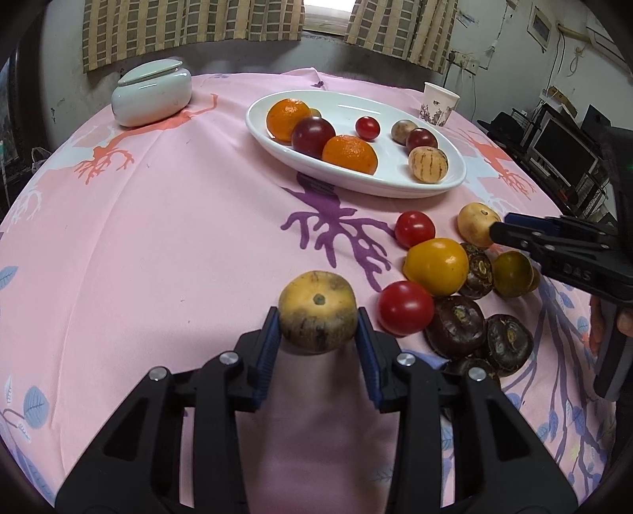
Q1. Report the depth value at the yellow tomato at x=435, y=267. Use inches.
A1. 5 in

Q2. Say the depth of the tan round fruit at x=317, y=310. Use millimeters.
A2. 103 mm

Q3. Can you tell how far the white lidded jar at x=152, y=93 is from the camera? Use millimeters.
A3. 223 mm

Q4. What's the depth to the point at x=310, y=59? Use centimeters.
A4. 76 cm

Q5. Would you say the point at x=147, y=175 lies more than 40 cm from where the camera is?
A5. nope

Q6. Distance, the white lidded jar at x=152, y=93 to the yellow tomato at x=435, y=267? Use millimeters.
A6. 383 mm

